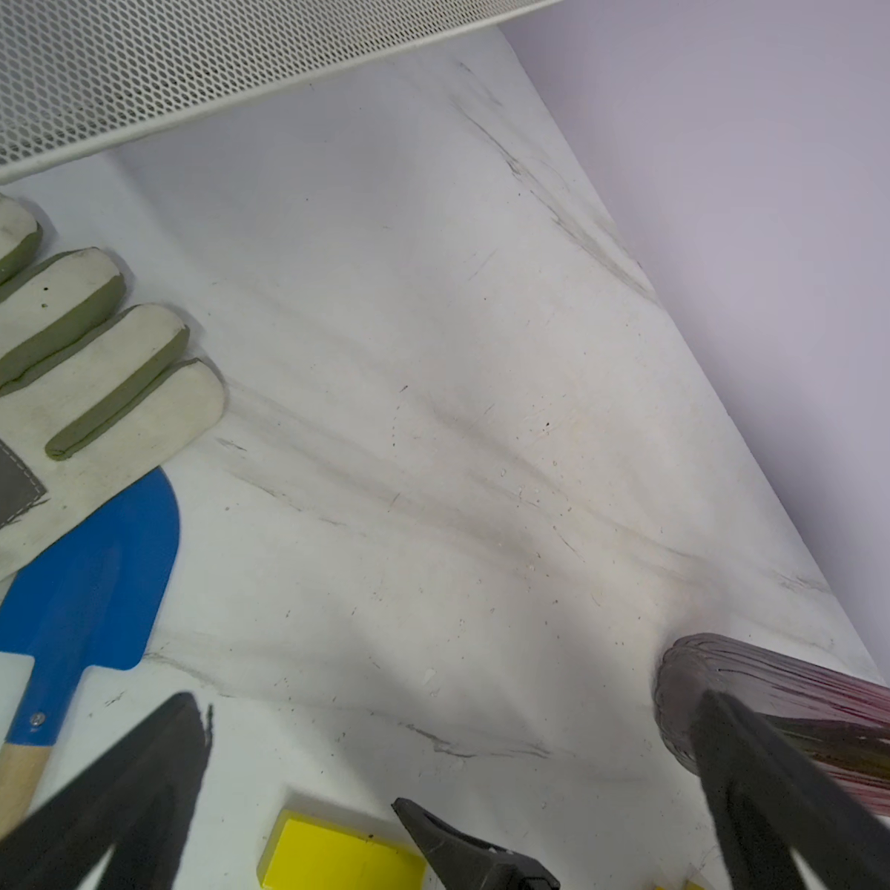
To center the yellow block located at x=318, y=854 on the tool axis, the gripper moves 8 centimetres to the left and 22 centimetres down.
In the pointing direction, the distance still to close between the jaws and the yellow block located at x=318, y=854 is 8 centimetres.
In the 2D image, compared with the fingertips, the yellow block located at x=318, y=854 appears lower.
